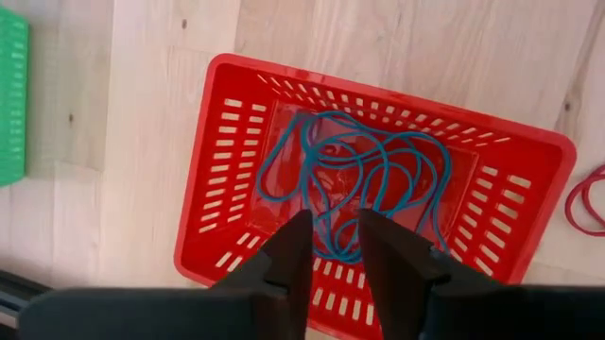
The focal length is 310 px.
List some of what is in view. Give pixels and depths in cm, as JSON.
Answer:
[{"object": "red basket", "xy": [227, 143], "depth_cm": 16.2}]

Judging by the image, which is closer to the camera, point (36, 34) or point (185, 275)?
point (185, 275)

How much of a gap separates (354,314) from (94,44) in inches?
9.48

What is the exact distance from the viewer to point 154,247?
0.22 m

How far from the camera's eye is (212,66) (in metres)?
0.14

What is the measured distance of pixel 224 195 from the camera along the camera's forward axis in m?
0.17

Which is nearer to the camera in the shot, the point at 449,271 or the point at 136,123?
the point at 449,271

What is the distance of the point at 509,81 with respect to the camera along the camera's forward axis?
160mm

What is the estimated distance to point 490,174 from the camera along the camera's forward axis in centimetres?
15.3

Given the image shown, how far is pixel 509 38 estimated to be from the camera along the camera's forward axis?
158 mm

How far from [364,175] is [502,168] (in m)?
0.07

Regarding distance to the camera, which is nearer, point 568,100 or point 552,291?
point 552,291

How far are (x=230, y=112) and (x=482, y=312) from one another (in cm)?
13.8

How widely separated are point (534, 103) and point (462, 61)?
4.3 centimetres

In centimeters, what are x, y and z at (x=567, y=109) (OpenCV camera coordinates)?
(13.6, -3.3, 15.7)

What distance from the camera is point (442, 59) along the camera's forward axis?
6.52 inches

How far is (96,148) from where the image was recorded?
0.22 m

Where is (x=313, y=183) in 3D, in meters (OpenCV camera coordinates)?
(0.005, 0.007, 0.189)
